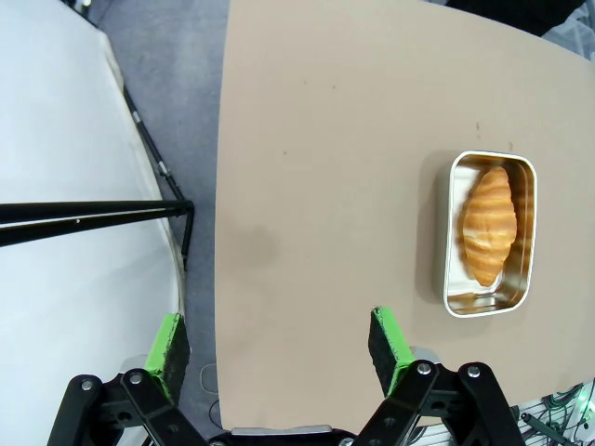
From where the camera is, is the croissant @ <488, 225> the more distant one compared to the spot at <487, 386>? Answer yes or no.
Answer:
yes
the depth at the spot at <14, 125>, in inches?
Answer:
around 22.3 in
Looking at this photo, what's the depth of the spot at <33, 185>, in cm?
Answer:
around 61.5 cm
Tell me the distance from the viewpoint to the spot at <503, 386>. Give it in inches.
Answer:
around 15.9 in
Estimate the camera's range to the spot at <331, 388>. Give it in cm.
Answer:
around 40.2 cm
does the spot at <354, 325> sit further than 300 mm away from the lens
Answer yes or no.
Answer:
yes
